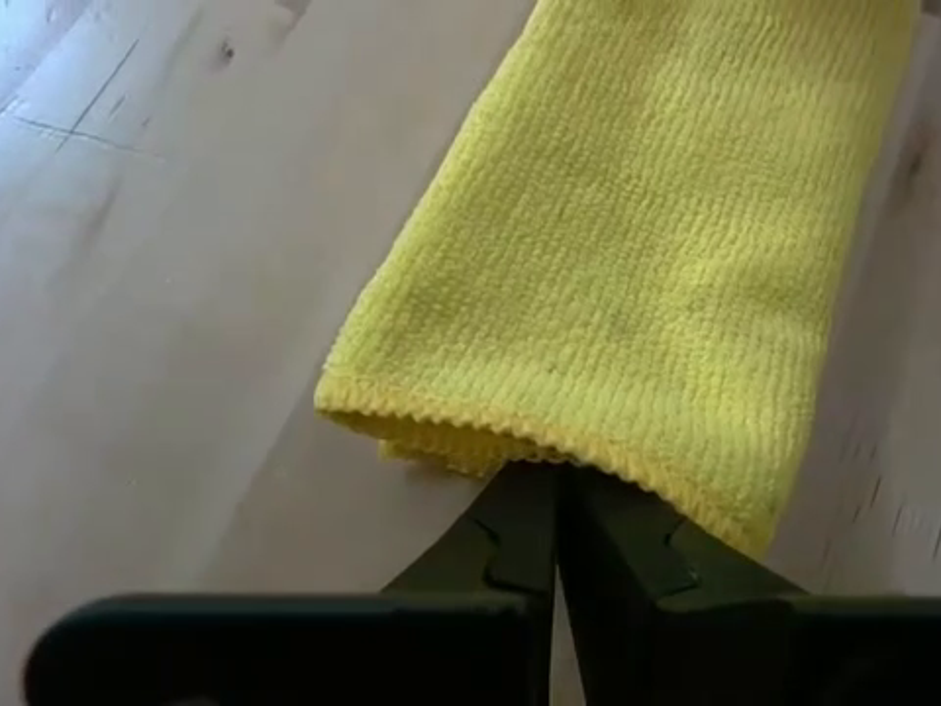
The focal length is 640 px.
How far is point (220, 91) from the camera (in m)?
0.132
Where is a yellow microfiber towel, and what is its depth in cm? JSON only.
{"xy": [587, 326], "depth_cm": 10.2}
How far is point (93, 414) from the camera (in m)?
0.113
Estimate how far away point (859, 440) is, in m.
0.117
